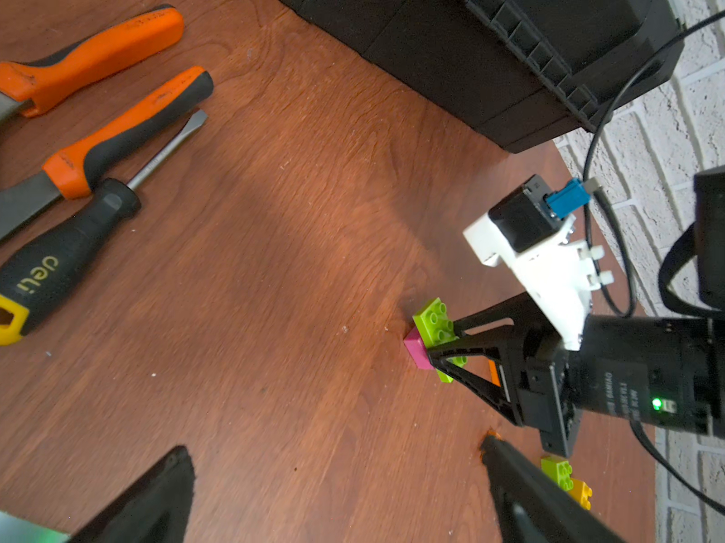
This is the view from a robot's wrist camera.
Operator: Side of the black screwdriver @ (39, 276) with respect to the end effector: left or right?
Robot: Left, judging by the image.
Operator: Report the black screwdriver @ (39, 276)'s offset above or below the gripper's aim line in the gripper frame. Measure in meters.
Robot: Move the gripper 0.030 m up.
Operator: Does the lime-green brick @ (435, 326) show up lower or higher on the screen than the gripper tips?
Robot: The lime-green brick @ (435, 326) is higher in the photo.
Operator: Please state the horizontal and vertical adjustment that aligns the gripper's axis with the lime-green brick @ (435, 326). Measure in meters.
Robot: It's 0.085 m to the right and 0.073 m down.
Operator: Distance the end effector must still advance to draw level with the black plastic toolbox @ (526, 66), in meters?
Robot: Approximately 0.282 m.
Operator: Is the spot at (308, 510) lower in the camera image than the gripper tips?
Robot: Yes.
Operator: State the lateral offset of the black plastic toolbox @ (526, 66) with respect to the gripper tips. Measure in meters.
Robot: Just about 0.175 m to the right.
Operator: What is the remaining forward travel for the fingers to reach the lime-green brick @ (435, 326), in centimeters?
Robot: About 16.8 cm along the axis.
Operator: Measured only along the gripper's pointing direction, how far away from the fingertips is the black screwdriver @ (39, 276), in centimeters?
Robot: Approximately 5.7 cm.
